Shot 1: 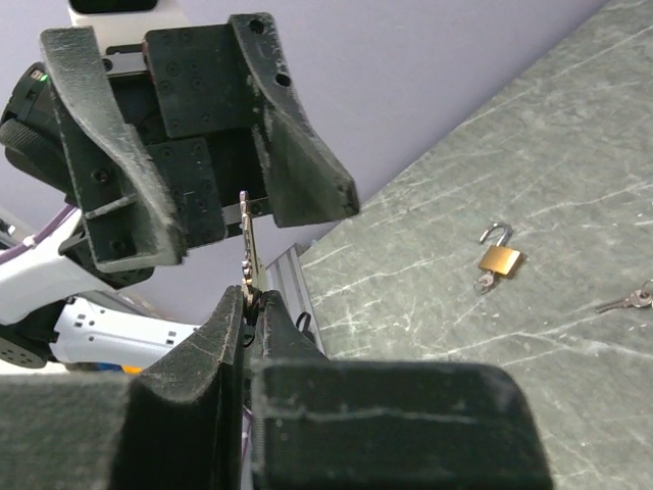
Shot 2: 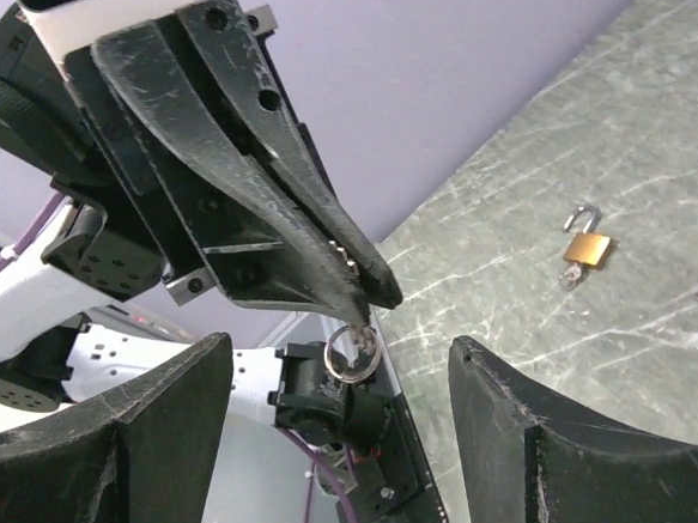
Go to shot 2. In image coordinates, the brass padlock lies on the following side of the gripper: right.
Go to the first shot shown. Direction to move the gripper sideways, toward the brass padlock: right.
